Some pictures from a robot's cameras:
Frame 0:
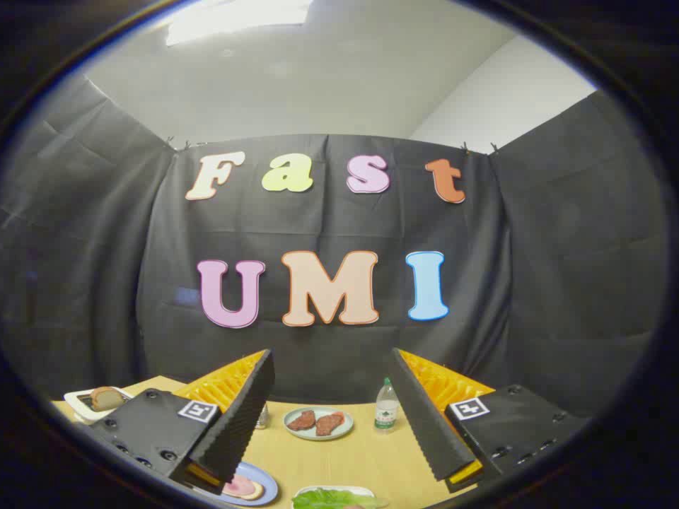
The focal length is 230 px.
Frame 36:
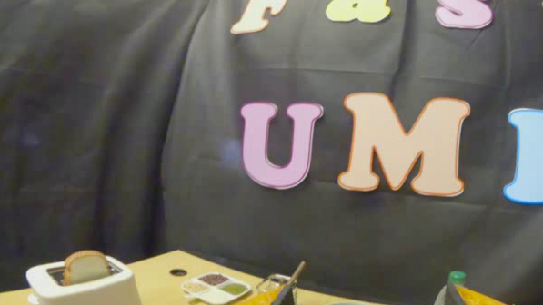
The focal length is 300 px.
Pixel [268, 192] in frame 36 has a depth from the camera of 979 mm.
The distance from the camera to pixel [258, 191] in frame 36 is 998 mm.
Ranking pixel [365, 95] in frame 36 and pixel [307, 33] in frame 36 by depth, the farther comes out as pixel [307, 33] in frame 36.
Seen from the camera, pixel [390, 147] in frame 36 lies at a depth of 778 mm.
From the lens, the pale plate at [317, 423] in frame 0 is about 506 mm away.
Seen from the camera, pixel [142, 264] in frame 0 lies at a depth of 833 mm.
